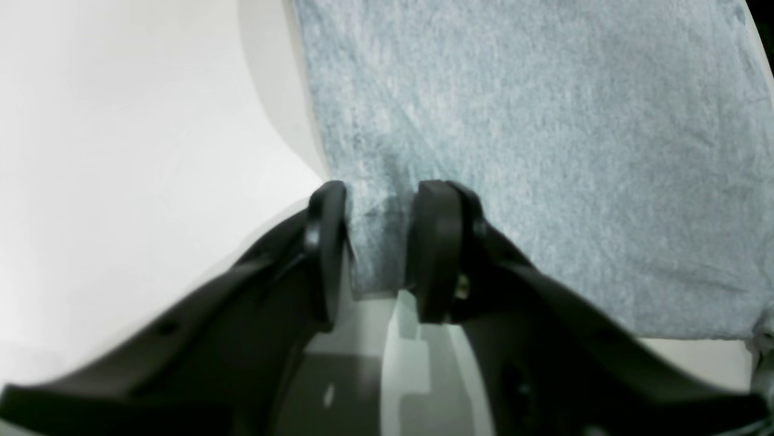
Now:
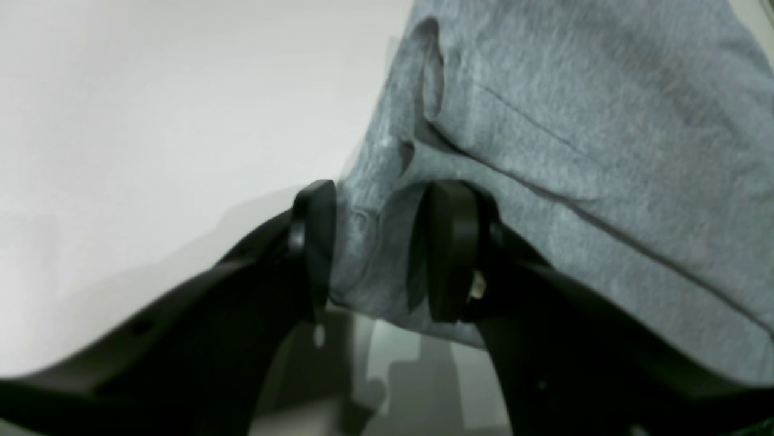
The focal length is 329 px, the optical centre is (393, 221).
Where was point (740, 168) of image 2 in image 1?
out of view
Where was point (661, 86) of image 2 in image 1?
out of view
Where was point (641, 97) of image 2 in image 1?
out of view
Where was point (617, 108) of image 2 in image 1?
out of view
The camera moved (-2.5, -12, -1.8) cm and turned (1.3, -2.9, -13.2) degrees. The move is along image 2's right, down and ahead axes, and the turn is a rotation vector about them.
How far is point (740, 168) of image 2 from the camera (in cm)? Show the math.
Same point in image 1: out of view, so can't triangulate
Depth by eye: about 17.7 cm
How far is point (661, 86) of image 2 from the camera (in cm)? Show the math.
Same point in image 1: out of view, so can't triangulate
Depth by eye: about 17.0 cm
